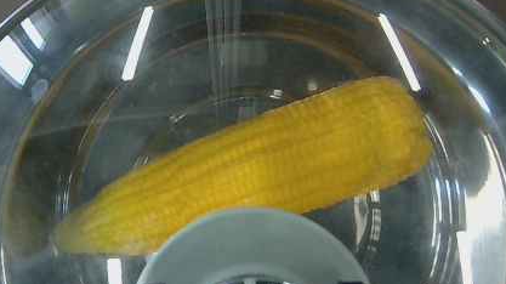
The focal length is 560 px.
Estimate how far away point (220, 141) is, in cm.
25.4
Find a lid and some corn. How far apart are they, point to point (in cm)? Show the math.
Lid: pixel (219, 58), depth ≈ 26.5 cm
Corn: pixel (267, 168), depth ≈ 24.3 cm
Offset across the image ≈ 5.3 cm
Depth offset = 26.5 - 24.3 = 2.2 cm
Total distance = √(offset across the image² + depth offset²) = √(5.3² + 2.2²) = 5.7 cm
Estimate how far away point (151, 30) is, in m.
0.24
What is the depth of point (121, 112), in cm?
27.6
